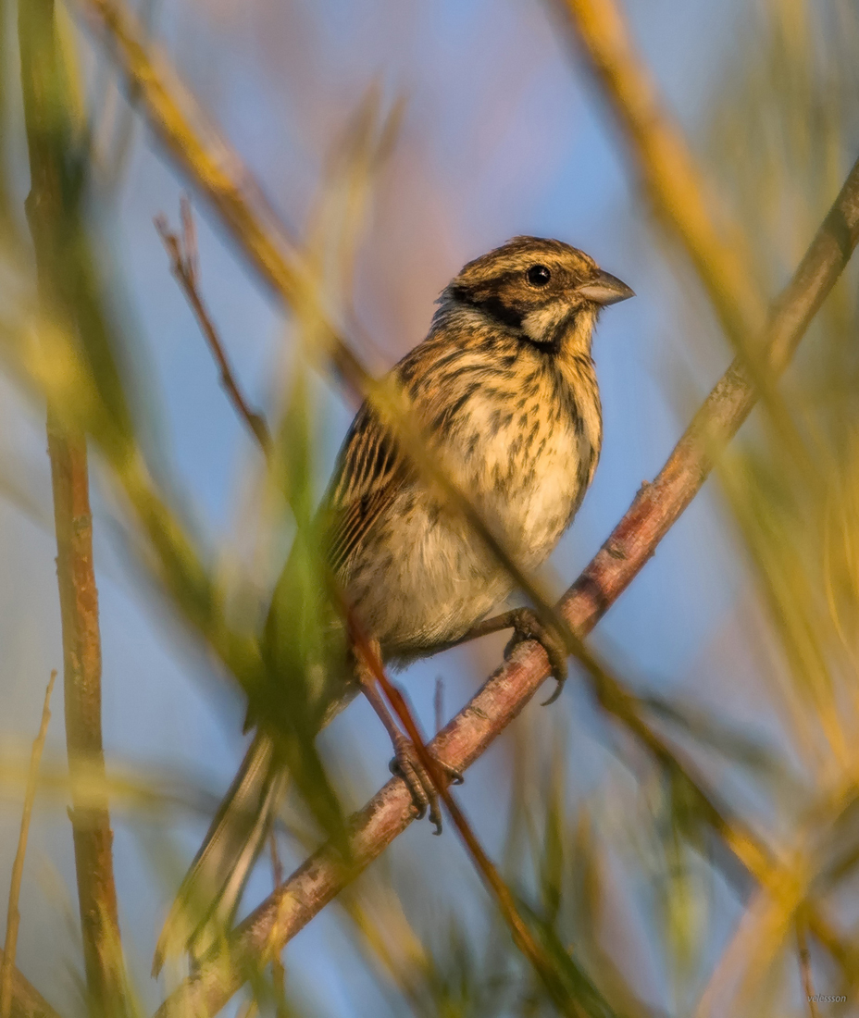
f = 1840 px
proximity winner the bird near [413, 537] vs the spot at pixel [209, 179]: spot at pixel [209, 179]
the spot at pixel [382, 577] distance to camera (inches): 12
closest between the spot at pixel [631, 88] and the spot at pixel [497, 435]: spot at pixel [631, 88]
